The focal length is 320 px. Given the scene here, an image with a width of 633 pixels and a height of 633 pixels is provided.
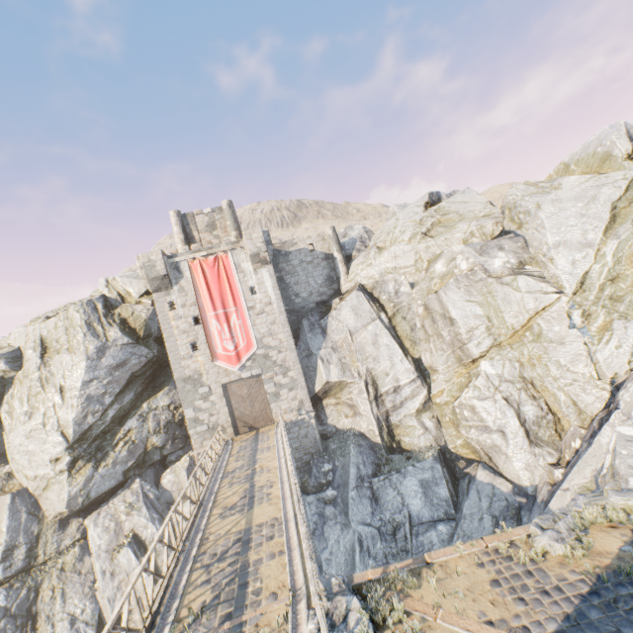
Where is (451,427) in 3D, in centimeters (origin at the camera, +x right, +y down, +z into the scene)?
(870, 717, 2039)

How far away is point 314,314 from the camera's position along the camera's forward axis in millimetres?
27875

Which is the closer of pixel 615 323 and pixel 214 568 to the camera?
pixel 214 568

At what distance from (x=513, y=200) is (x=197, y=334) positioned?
24.0 m

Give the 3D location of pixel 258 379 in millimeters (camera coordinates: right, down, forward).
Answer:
(-4402, 4778, 24078)

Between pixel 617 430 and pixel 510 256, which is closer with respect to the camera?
pixel 617 430

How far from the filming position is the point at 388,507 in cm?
1900

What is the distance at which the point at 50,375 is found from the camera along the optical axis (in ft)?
74.2

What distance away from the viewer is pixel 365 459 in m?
21.4

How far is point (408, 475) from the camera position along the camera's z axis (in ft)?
63.8

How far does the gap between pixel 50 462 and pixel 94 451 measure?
2.47 meters

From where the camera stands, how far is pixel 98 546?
65.3 feet

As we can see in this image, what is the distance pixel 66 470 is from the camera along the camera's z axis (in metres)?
20.7

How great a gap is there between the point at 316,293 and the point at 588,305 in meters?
18.5

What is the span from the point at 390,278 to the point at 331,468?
1528 cm

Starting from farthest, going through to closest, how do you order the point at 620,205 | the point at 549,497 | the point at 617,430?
1. the point at 620,205
2. the point at 549,497
3. the point at 617,430

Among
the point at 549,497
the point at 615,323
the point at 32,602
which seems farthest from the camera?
the point at 32,602

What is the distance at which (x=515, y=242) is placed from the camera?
1994 cm

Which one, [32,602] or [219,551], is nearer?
[219,551]

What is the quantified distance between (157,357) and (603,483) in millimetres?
25711

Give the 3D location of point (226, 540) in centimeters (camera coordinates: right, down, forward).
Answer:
(-298, 747, 1055)

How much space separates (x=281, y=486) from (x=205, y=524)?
311 cm

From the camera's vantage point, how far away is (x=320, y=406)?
25.2 meters
